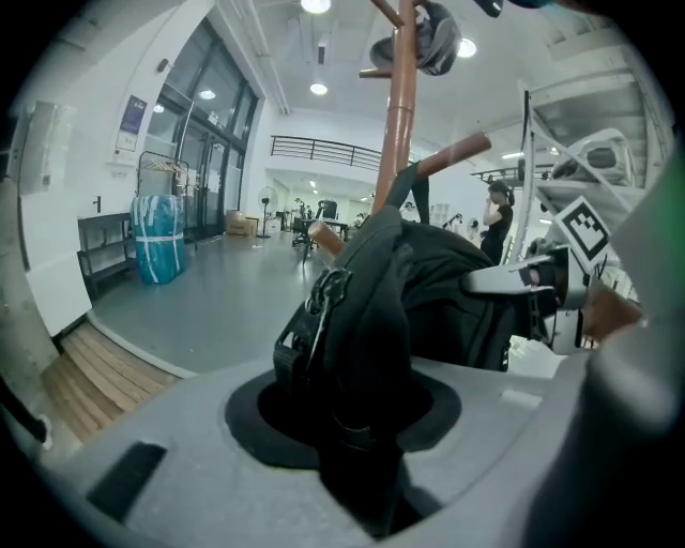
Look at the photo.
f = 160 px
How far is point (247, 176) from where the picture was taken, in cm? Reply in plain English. It's about 392cm away.
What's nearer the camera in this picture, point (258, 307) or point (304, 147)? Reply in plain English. It looks like point (258, 307) is nearer.
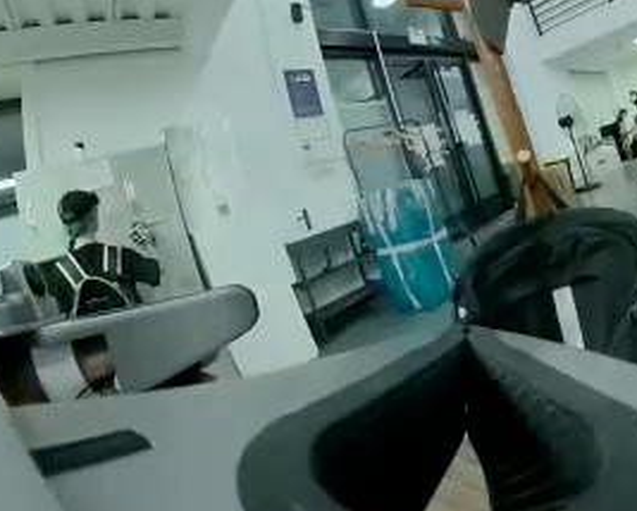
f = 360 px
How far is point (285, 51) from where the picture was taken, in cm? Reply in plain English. It's about 298cm away.
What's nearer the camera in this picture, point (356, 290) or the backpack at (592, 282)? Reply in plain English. It looks like the backpack at (592, 282) is nearer.
